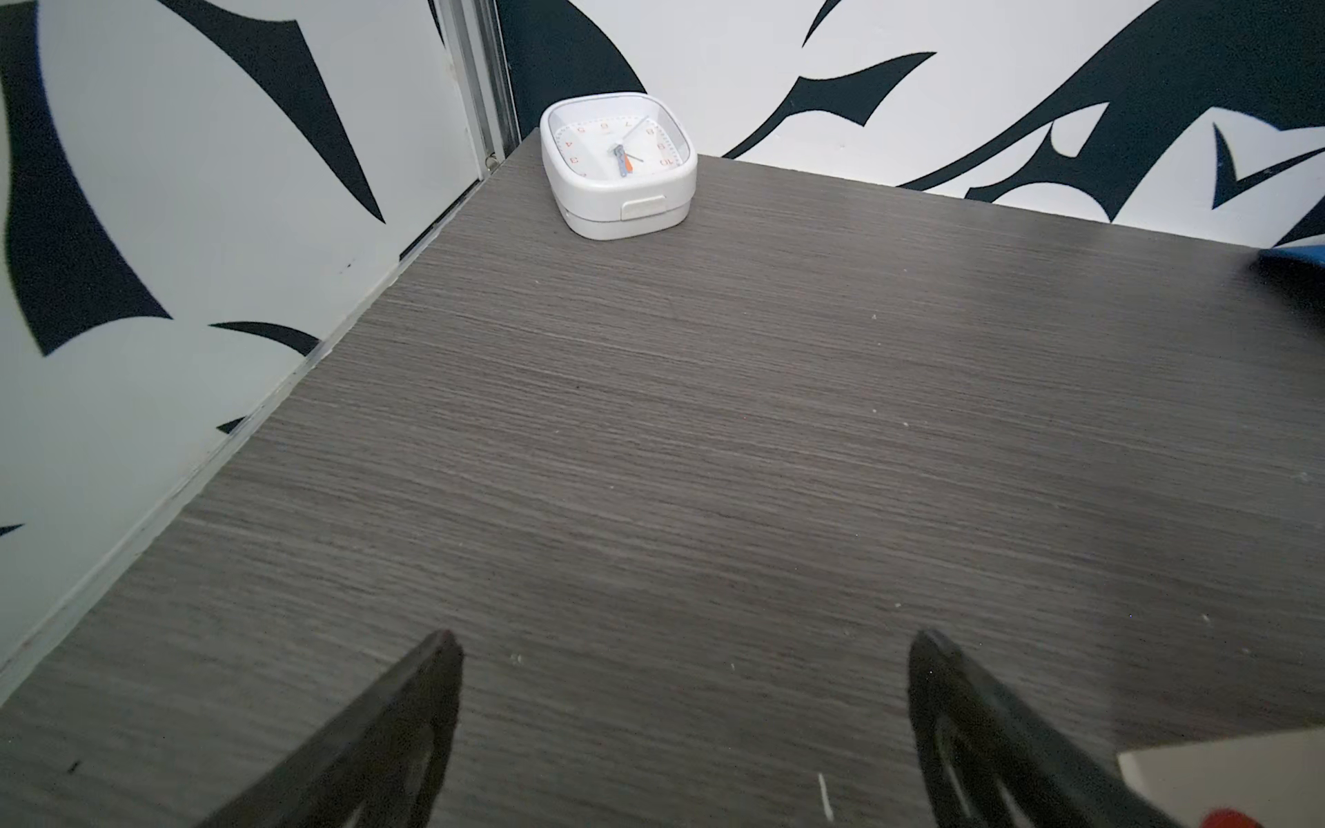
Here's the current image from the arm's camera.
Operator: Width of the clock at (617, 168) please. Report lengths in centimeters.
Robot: 9.4 centimeters
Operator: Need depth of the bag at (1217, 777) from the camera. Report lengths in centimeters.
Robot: 13.7 centimeters
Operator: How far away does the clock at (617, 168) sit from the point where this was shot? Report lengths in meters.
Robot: 0.291 meters
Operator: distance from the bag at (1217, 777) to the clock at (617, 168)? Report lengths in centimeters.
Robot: 34.7 centimeters
